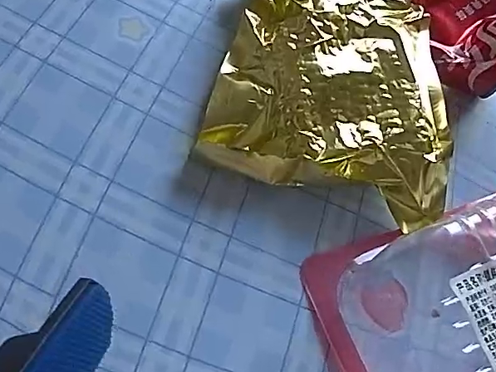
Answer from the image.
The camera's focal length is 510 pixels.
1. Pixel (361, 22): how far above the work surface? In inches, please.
1.3
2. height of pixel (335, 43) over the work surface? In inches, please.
1.2
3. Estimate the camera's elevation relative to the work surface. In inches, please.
7.1
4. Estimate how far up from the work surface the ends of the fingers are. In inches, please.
2.6
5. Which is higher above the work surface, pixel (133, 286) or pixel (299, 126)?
pixel (299, 126)
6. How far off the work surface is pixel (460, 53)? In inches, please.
1.0
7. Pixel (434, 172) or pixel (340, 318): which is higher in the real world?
pixel (434, 172)
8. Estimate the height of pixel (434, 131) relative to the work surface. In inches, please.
1.2
